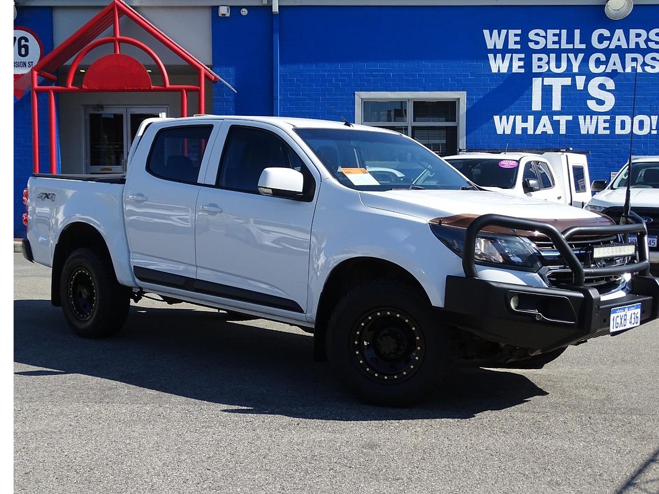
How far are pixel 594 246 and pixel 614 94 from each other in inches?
500

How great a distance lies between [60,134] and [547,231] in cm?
1600

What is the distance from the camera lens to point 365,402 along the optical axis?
5290 millimetres

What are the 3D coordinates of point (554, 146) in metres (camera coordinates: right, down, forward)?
(4.66, -2.09, 16.92)

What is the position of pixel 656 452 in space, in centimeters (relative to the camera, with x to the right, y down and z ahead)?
(176, 111, 439)

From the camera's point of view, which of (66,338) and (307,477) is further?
(66,338)

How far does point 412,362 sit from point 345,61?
41.5 ft

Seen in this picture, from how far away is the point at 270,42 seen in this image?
17.0 meters

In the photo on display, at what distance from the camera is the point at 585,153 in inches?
628

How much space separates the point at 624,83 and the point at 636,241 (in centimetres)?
1198

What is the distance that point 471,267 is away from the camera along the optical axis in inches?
184

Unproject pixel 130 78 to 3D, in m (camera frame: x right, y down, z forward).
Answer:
(-3.82, -3.24, 15.79)

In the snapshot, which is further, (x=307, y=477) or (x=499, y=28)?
(x=499, y=28)

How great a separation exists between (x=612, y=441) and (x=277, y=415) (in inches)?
77.7

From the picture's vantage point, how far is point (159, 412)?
201 inches

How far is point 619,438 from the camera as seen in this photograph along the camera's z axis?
15.2 ft

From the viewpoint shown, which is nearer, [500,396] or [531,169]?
[500,396]

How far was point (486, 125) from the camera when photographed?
16.9m

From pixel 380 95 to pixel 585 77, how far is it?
4.20 metres

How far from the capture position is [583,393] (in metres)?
5.66

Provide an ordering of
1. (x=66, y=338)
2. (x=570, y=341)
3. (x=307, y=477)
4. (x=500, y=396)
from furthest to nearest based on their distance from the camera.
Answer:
(x=66, y=338)
(x=500, y=396)
(x=570, y=341)
(x=307, y=477)

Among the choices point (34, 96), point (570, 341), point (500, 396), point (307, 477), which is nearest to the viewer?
point (307, 477)

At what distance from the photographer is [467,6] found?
16689 mm
